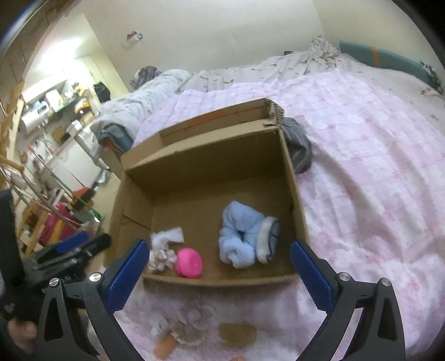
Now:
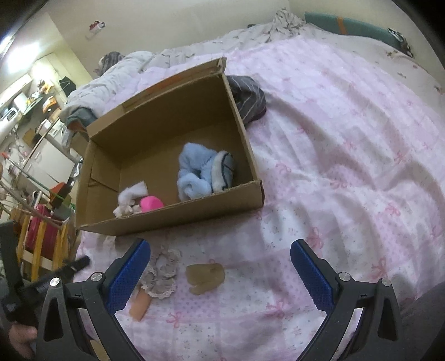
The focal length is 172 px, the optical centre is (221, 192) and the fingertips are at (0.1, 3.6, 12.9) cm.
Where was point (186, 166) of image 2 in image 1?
[230, 225]
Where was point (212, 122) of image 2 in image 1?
[258, 174]
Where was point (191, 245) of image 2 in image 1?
[227, 305]
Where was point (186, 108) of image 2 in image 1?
[235, 159]
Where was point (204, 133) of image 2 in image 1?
[249, 186]
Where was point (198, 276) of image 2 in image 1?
[229, 332]
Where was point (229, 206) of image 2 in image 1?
[273, 280]
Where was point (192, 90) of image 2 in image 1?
[244, 141]
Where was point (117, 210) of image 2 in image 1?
[150, 255]
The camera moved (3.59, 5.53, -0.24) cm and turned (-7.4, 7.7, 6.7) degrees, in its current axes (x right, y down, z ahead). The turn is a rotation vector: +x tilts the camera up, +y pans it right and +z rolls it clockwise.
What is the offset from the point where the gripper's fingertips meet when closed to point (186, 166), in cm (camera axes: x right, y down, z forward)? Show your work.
In image 1: (230, 225)
Lens distortion: small
Without the rotation = (230, 225) rotated by (7.4, -7.7, -6.7) degrees = (209, 203)
Parallax in y = 203 - 166 = 37 px
Pixels from centre = 203 - 192 = 11 px
Depth = (focal length * move down - pixels from centre * move ahead) / parallax = (172 * 5.53 - 11 * (-0.24)) / 37 = (951.16 - (-2.64)) / 37 = 953.8 / 37 = 25.8 cm
Right of the camera = (x - centre x) * depth / focal length = (186 - 221) * 25.8 / 172 = -5.2 cm
Down from the camera = (y - centre y) * depth / focal length = (166 - 192) * 25.8 / 172 = -3.9 cm
Offset = (right, down, depth) - fingertips = (-5.2, -3.9, 25.8) - (0.1, 3.6, 12.9) = (-5.3, -7.5, 12.9) cm
Between the fingers? no
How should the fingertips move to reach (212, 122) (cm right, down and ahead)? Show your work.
In image 1: (258, 174)
Lens distortion: too large to triangulate
Depth by eye ~ 29.7 cm
Right of the camera ~ -1.6 cm
Down from the camera ~ -13.0 cm
Offset = (right, down, depth) - fingertips = (-1.6, -13.0, 29.7) - (0.1, 3.6, 12.9) = (-1.7, -16.6, 16.8) cm
Between the fingers? no
